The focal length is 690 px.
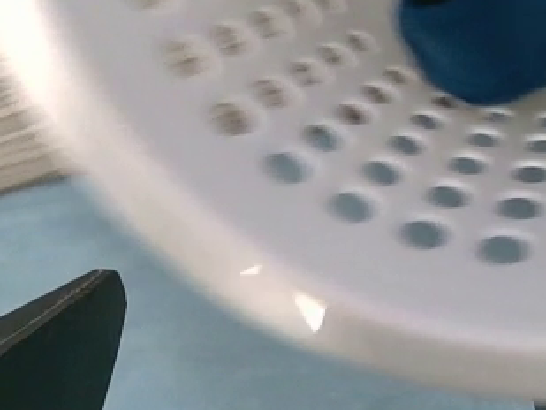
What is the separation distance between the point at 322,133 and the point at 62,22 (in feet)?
0.156

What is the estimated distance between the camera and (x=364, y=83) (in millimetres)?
140

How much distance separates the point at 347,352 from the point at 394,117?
55mm

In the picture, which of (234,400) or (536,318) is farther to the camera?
(234,400)

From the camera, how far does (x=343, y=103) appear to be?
0.437ft

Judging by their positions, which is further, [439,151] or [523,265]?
[439,151]

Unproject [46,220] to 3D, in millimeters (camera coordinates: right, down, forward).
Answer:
(-73, 5, 230)

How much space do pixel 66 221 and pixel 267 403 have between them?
0.284 feet

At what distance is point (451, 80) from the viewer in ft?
0.461

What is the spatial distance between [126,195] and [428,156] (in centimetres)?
5.6

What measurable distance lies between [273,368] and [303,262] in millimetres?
121

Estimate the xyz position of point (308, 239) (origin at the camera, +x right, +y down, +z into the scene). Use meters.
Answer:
(0.005, 0.005, 0.105)

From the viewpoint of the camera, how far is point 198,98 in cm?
11.3

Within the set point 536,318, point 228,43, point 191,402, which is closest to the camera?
point 536,318

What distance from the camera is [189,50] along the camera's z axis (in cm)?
11.6

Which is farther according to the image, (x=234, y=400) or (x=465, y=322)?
(x=234, y=400)

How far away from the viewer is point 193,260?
10.2cm

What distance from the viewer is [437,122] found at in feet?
0.445

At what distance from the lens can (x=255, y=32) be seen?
0.130 meters

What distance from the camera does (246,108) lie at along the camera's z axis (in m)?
0.119

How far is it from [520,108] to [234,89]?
6.1 cm

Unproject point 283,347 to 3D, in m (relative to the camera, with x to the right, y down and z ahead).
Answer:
(0.003, 0.043, 0.209)

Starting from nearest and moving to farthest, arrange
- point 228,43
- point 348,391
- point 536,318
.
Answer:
point 536,318, point 228,43, point 348,391
